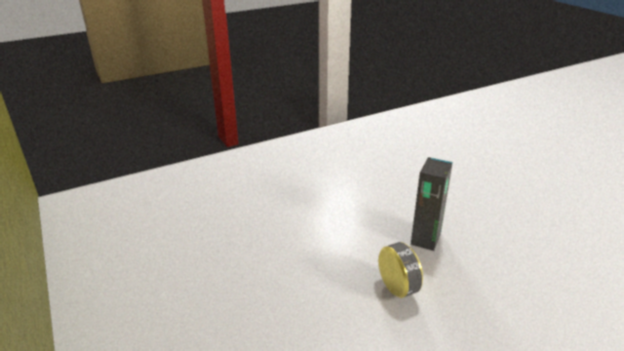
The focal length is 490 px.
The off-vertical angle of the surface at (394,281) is 0°.
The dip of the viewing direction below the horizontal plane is 32°.
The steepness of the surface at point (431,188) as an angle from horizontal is 90°.
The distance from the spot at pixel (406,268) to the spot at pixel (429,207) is 146 millimeters.
